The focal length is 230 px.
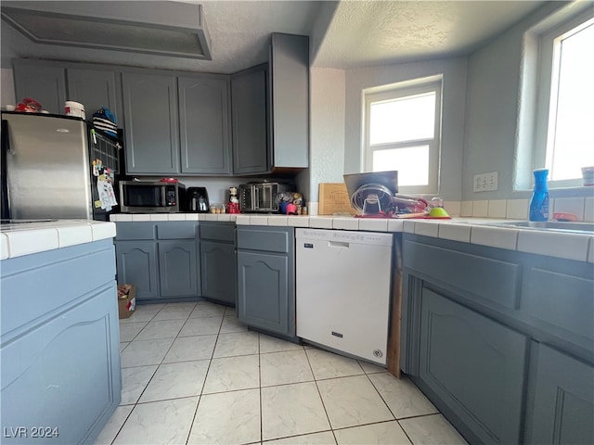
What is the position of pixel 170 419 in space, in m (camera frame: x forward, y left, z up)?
(0.99, 0.54, -0.85)

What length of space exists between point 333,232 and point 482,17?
1459mm

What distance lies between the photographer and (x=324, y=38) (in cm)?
151

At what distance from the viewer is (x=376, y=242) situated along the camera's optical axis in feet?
3.93

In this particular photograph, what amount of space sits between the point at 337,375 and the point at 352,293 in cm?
45

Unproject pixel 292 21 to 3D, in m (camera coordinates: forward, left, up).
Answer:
(1.71, 0.03, 1.49)

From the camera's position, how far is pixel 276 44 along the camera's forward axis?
183cm

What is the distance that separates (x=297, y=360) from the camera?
1.38m

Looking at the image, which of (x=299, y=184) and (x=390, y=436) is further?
(x=299, y=184)

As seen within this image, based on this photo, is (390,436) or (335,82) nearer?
(390,436)

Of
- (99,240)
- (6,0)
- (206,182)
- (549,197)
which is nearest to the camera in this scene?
(99,240)

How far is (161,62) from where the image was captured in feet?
7.31

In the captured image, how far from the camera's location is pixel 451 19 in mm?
1311

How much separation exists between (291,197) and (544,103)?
170cm

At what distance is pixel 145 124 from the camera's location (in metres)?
2.35

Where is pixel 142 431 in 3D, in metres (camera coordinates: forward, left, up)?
(0.93, 0.63, -0.85)

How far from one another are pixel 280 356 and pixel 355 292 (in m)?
0.63

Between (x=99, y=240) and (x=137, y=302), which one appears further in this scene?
(x=137, y=302)

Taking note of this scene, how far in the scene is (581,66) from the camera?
1126 mm

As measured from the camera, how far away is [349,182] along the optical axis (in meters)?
1.51

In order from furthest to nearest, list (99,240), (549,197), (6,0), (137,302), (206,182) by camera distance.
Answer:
(206,182), (137,302), (6,0), (549,197), (99,240)

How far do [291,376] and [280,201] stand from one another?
1355 mm

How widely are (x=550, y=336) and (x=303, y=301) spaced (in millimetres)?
1079
